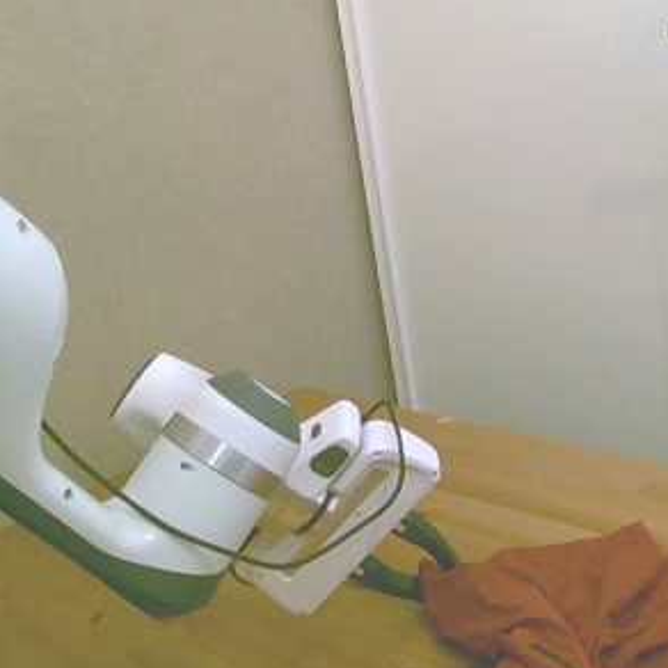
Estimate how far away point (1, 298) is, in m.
0.488
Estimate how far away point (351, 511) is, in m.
0.780
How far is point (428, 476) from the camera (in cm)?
77.3
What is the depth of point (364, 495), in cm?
77.6
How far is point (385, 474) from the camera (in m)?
0.769
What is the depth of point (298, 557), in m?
0.796
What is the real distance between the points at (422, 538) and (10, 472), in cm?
37.9
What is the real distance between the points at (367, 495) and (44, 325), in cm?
34.7
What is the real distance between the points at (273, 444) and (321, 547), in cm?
18.6
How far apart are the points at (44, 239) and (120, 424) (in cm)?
23.1
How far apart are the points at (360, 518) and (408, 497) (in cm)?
4.6
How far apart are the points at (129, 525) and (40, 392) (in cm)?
13.2
